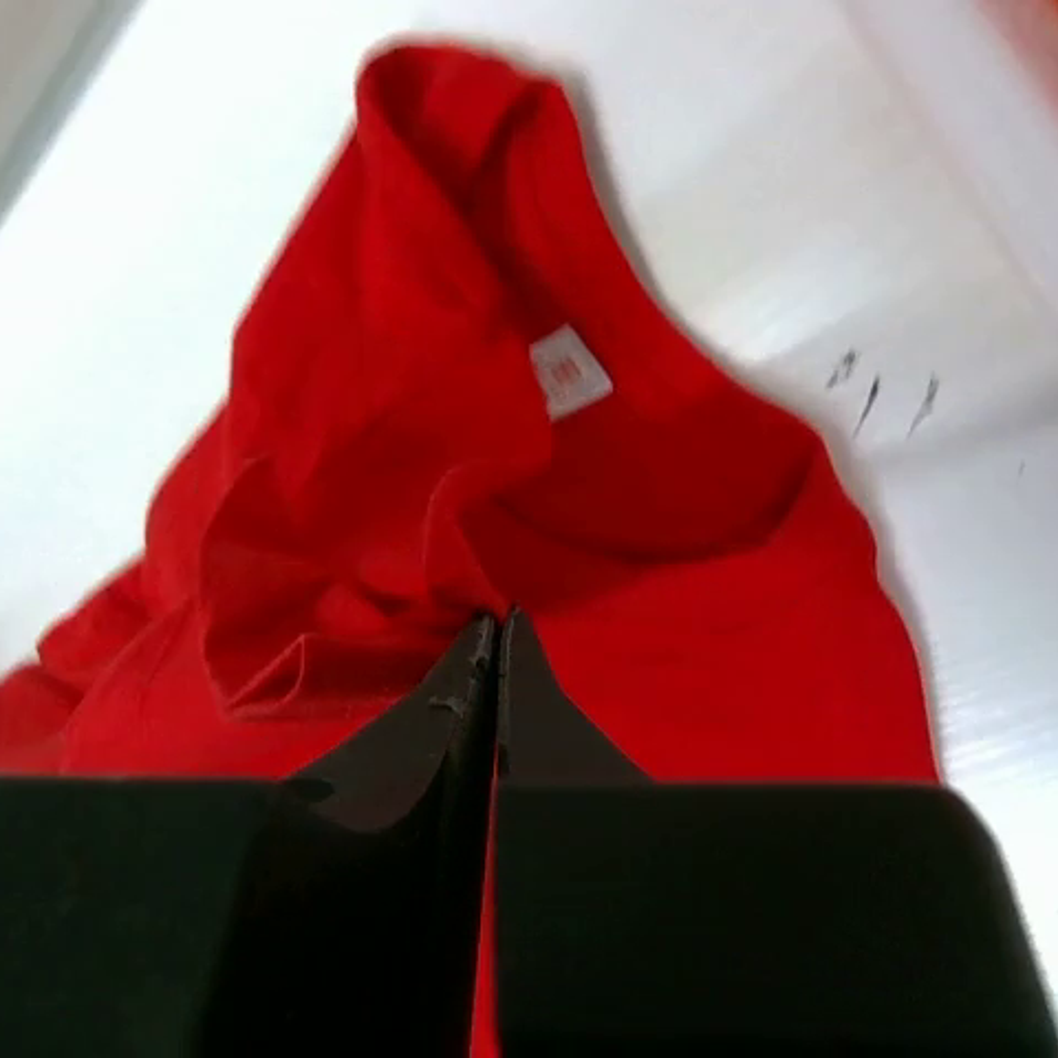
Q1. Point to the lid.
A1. I'd need a view that shows the lid, and this one doesn't.

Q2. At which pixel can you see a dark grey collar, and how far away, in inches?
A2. I can't spot any dark grey collar.

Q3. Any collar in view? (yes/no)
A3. yes

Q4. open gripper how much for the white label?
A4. ~0.7 inches

